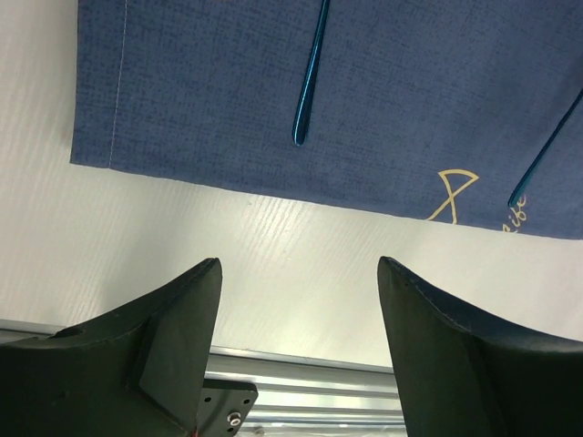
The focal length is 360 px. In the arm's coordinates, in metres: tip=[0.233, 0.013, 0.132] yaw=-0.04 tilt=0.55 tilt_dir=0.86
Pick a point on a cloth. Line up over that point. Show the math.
Cloth: at (442, 96)
Spot straight below the gripper: (242, 181)
Gap right in the image ≈ 0.160 m
Gap up in the image ≈ 0.048 m
Image right, in the arm's axes = (cos(yaw), sin(yaw)) = (cos(-0.04), sin(-0.04)) = (0.999, -0.040)
Image up, in the arm's axes = (-sin(yaw), cos(yaw)) = (0.040, 0.999)
Move = gap right · image right + gap up · image up = 0.160 · (0.999, -0.040) + 0.048 · (0.040, 0.999) = (0.162, 0.042) m
Target = tip + move = (0.233, 0.013) + (0.162, 0.042) = (0.395, 0.055) m
Distance to move = √(0.162² + 0.042²) = 0.167 m
Lined up before the move (within 0.02 m)? 0.167 ≥ 0.02, so no
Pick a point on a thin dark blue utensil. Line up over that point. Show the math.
Thin dark blue utensil: at (304, 105)
Spot straight below the gripper: (242, 181)
Gap right in the image ≈ 0.047 m
Gap up in the image ≈ 0.047 m
Image right, in the arm's axes = (cos(yaw), sin(yaw)) = (cos(-0.04), sin(-0.04)) = (0.999, -0.040)
Image up, in the arm's axes = (-sin(yaw), cos(yaw)) = (0.040, 0.999)
Move = gap right · image right + gap up · image up = 0.047 · (0.999, -0.040) + 0.047 · (0.040, 0.999) = (0.049, 0.045) m
Target = tip + move = (0.233, 0.013) + (0.049, 0.045) = (0.282, 0.058) m
Distance to move = √(0.049² + 0.045²) = 0.067 m
Lined up before the move (within 0.02 m)? 0.067 ≥ 0.02, so no
